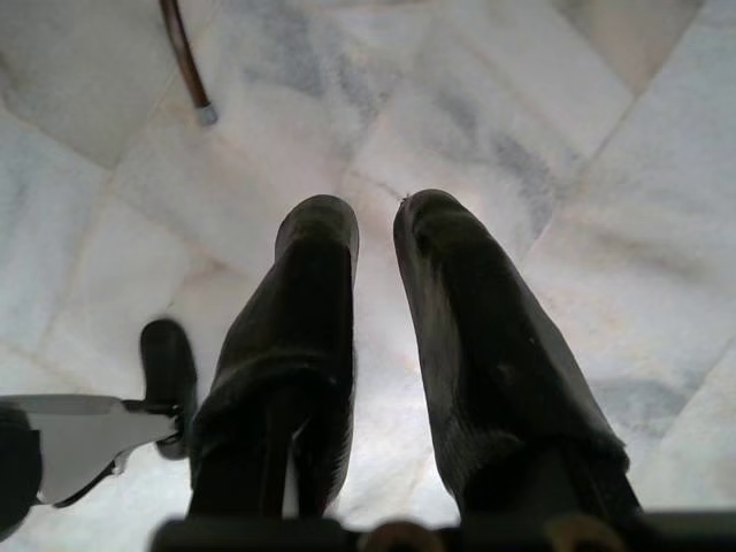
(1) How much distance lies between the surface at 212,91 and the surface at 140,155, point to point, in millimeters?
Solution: About 135 mm
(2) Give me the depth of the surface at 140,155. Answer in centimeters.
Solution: About 64.7 cm
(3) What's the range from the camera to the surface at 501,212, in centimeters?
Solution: About 67.5 cm
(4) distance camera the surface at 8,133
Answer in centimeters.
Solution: About 64.2 cm
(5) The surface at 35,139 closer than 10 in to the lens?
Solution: No
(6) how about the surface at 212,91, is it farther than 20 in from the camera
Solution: Yes
